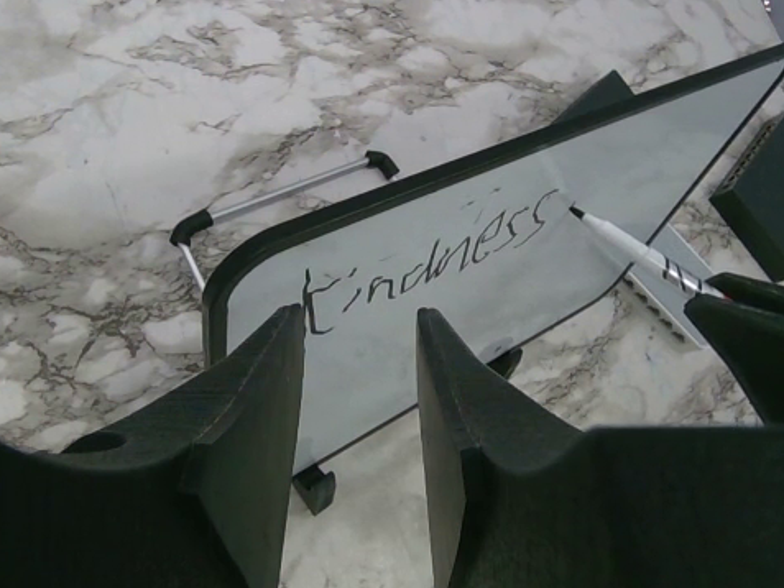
**Question:** Which half of the photo, left or right, would you crop off to keep the marker near (622, 240)?
**Answer:** Left

**Question:** Which half of the photo should I crop off to keep the marker near (622, 240), left or right?
**Answer:** Left

